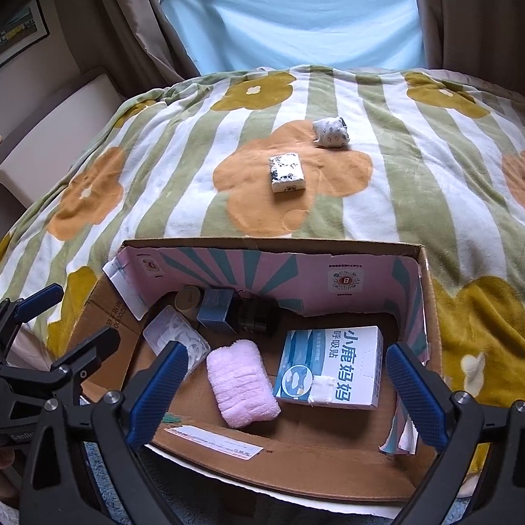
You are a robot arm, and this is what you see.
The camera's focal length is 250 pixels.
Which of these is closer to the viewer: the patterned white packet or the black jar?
The black jar.
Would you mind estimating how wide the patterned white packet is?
4.7 centimetres.
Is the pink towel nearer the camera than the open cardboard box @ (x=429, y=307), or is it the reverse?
The open cardboard box.
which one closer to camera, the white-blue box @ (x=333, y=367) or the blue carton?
The white-blue box.
